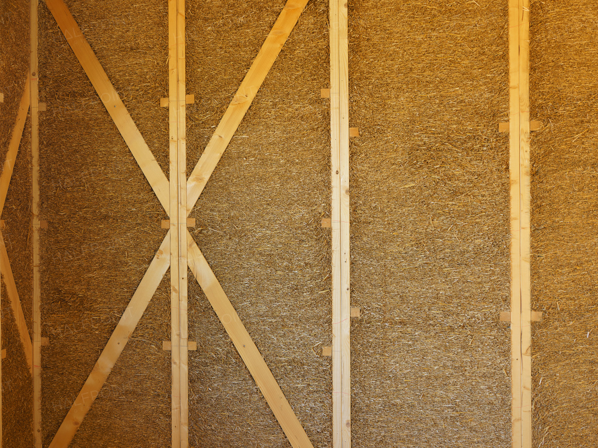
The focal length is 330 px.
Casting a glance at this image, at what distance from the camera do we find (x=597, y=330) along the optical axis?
1.90 metres

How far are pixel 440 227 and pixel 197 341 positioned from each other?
165 centimetres

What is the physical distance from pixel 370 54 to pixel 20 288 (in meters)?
2.70

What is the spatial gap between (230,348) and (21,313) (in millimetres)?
1416

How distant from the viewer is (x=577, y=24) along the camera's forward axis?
190 centimetres

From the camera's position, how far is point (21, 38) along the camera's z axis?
7.06 ft

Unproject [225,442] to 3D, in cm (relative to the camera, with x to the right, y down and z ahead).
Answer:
(-46, 137, 207)

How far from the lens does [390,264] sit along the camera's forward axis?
201 cm

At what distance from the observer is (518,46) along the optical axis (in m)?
1.93

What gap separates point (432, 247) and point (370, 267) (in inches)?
15.0

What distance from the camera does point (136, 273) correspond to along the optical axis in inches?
85.2

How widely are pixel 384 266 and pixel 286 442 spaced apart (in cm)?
123

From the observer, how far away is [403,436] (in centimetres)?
198

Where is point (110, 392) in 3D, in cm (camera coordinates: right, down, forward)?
(-124, 111, 217)

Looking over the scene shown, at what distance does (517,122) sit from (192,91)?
1957 mm

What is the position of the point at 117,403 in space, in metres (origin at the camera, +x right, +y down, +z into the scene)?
(-1.19, 1.18, 2.16)

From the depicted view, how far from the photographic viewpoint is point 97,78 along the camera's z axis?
2.18m

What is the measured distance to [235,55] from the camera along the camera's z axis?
209cm
